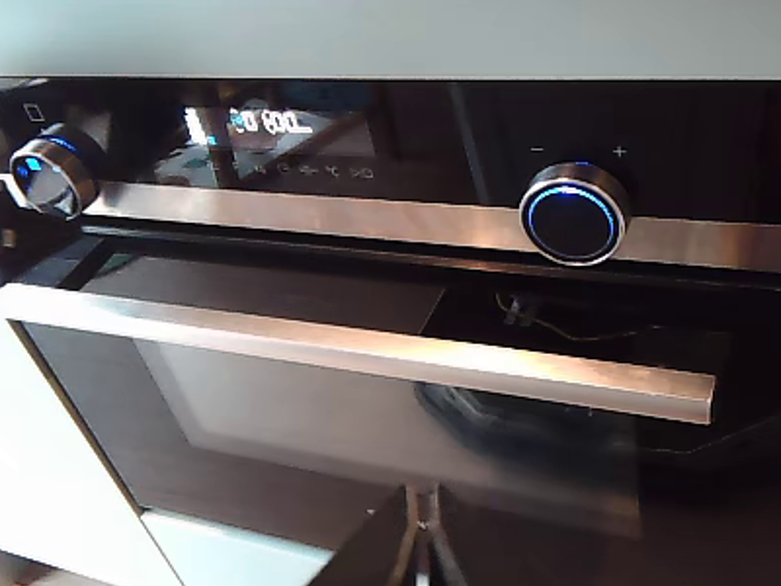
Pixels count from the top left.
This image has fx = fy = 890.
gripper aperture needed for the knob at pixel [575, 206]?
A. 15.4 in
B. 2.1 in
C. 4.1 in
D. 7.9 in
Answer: B. 2.1 in
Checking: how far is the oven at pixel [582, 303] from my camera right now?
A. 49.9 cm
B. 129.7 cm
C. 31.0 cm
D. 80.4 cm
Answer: A. 49.9 cm
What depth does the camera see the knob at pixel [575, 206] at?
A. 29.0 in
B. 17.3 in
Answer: B. 17.3 in
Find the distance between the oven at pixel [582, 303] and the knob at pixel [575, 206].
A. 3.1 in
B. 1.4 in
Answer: A. 3.1 in
